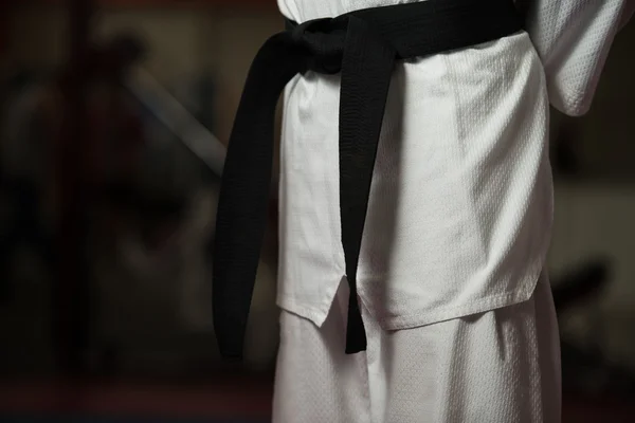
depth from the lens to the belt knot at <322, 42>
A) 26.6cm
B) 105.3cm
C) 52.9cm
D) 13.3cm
B
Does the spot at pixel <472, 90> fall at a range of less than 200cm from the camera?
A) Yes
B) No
A
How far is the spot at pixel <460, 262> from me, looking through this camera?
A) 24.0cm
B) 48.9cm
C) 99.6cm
C
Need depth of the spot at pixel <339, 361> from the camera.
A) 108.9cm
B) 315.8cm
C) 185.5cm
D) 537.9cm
A
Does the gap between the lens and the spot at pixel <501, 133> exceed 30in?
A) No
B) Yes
B
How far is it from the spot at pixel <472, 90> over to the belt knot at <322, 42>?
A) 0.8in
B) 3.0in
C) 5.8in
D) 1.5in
C
